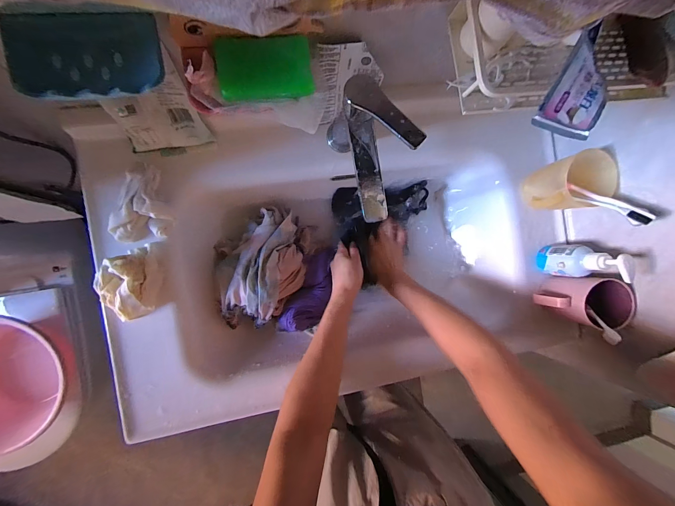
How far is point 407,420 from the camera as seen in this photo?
1.965 feet

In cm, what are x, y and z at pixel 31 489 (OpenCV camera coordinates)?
(-129.6, 100.3, 122.2)

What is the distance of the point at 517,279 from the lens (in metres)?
0.55

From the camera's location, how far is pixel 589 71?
30.8 cm

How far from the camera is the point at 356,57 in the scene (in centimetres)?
35.9

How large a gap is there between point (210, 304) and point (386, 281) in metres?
0.34

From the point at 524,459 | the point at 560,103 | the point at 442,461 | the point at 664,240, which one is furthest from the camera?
the point at 442,461

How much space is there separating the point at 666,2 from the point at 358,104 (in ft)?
0.81

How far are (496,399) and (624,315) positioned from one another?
287 millimetres

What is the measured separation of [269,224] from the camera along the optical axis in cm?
53.0

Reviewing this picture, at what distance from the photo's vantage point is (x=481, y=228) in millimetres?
582

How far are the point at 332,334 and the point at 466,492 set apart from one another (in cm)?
31.0

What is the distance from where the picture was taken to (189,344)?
46.6 centimetres

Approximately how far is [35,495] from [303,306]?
5.461 ft

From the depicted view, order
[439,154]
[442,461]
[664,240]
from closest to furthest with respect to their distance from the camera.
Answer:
[664,240] < [442,461] < [439,154]

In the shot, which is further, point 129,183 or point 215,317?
point 215,317

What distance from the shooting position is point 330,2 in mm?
87

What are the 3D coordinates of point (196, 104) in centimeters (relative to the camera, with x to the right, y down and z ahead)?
(-15.9, -16.7, 32.5)

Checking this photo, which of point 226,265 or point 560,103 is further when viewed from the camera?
point 226,265

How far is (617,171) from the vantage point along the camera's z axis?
0.45 meters

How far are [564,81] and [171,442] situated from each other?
5.829 feet

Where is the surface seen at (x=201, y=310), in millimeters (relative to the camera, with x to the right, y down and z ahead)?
(-234, 99, 496)

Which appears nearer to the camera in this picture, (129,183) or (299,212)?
(129,183)
